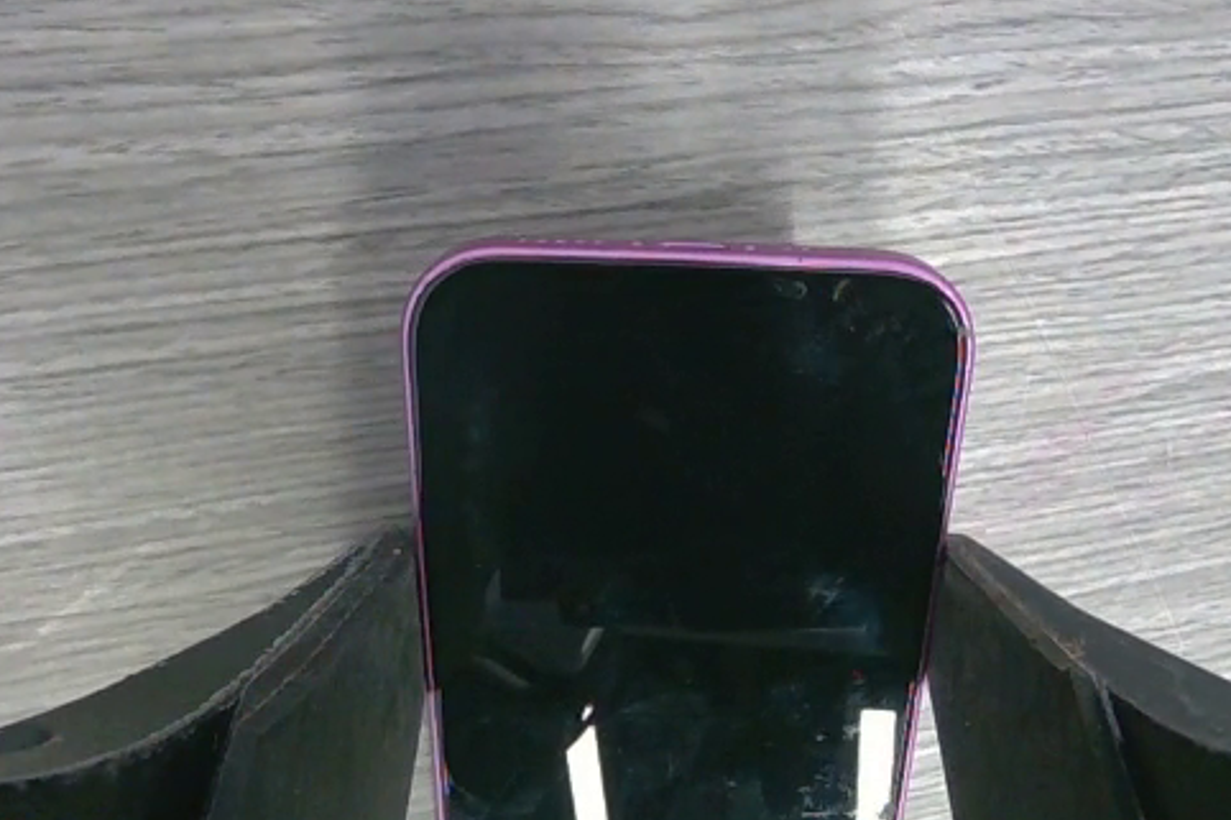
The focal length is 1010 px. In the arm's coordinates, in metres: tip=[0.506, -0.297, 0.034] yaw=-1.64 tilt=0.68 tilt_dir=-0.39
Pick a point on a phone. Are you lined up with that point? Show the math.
Phone: at (685, 448)
Where the gripper would land if it went straight down: (679, 552)
Offset right in the picture ≈ -0.004 m
Offset up in the picture ≈ 0.021 m
Picture right, in the arm's axes = (cos(yaw), sin(yaw)) = (cos(-1.64), sin(-1.64)) = (-0.069, -0.998)
Picture up, in the arm's axes = (-sin(yaw), cos(yaw)) = (0.998, -0.069)
Move = offset right * picture right + offset up * picture up = -0.004 * (-0.069, -0.998) + 0.021 * (0.998, -0.069) = (0.021, 0.003) m
Goal = tip + move = (0.506, -0.297) + (0.021, 0.003) = (0.527, -0.294) m
Length of the move = sqrt(0.021^2 + 0.003^2) = 0.021 m
Lined up (within 0.02 m)? 0.021 >= 0.02, so no
